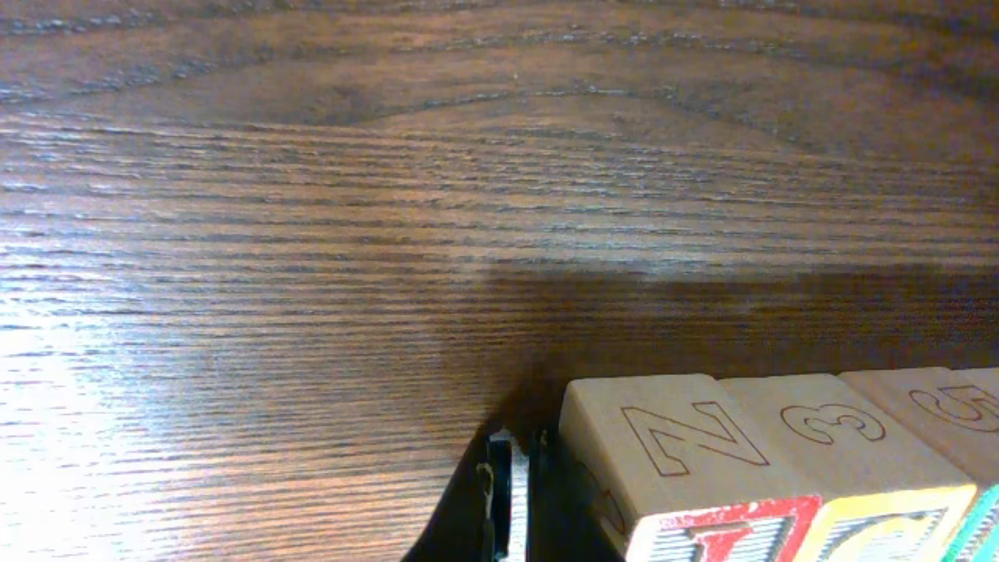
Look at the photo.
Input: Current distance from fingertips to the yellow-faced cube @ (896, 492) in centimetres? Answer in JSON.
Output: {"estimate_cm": 6.4}
